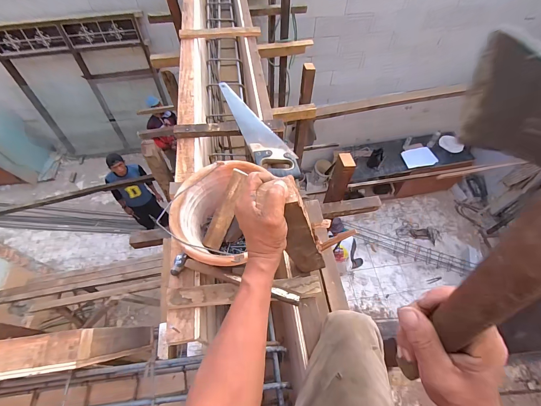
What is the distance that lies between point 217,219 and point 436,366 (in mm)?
518

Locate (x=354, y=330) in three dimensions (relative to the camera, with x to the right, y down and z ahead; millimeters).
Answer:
(161, 243, 534)

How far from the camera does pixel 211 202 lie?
721 mm

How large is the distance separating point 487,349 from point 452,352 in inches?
0.97

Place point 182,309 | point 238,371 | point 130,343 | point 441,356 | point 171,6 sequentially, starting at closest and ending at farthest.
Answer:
point 441,356
point 238,371
point 182,309
point 130,343
point 171,6

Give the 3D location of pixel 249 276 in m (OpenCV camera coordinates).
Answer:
(-0.028, 0.097, 0.369)

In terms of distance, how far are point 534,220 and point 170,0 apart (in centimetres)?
199.4

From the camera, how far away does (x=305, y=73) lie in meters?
1.448

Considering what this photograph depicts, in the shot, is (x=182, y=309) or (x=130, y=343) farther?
(x=130, y=343)

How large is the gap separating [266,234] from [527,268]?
0.261 metres

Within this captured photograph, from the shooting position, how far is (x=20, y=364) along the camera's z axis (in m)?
0.548

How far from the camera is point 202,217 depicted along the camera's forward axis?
70.4cm

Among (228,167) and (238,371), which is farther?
(228,167)

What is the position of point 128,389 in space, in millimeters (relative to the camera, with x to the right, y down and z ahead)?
(-470, 619, 928)

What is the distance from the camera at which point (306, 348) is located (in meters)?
0.578

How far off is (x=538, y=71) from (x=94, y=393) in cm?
121.6

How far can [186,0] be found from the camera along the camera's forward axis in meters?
1.384

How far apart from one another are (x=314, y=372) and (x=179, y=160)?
2.080 feet

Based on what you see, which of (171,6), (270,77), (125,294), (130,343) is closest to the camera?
(130,343)

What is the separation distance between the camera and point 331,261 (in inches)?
40.68

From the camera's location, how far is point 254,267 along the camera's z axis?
1.227 ft

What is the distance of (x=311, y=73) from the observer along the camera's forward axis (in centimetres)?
145.5

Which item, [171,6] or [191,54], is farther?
[171,6]
